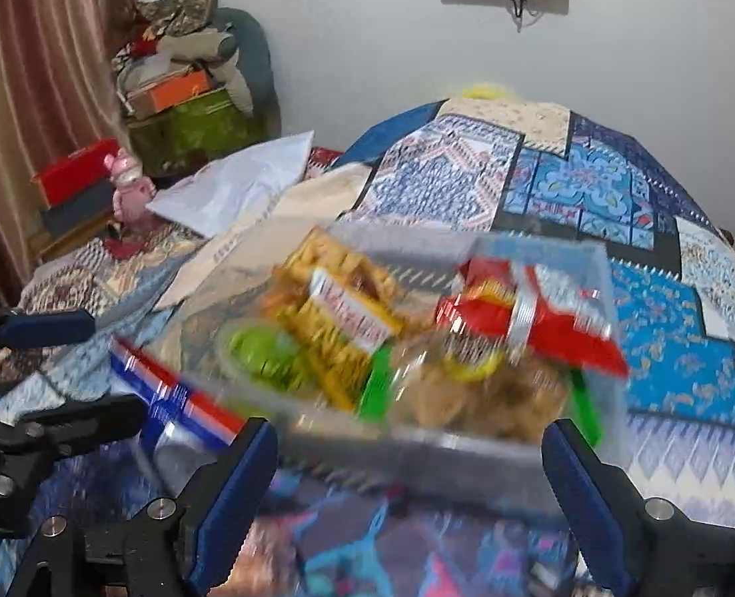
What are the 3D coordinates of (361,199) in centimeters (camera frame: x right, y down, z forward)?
(-0.9, -12.6, 51.6)

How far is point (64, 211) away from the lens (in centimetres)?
90.2

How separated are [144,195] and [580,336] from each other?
1117 millimetres

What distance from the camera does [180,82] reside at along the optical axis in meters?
1.312

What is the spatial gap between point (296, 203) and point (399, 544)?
426 mm

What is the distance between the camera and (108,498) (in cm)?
20.6

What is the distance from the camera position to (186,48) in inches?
53.90

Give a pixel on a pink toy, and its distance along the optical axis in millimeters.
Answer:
[126, 188], 939 millimeters

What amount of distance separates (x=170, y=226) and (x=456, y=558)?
36.62 inches

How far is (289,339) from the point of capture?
9.08 inches

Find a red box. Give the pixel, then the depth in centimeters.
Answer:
(76,168), 89.1 centimeters

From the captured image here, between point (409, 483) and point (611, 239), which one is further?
point (611, 239)

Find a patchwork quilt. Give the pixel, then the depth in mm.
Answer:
(560,191), 458 mm

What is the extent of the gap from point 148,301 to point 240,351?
323 millimetres

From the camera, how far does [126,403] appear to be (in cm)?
14.3

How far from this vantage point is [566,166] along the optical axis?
0.480 m

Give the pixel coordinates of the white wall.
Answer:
[720,46]

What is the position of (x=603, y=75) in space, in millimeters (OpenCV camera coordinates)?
(710, -714, 996)

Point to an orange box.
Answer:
[168,84]

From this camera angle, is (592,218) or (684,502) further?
(592,218)

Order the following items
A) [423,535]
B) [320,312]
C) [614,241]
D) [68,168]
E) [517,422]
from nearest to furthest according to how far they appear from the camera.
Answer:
[517,422] → [423,535] → [320,312] → [614,241] → [68,168]

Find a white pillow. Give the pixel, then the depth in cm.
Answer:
(233, 184), 94.4 cm

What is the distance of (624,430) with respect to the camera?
140 mm
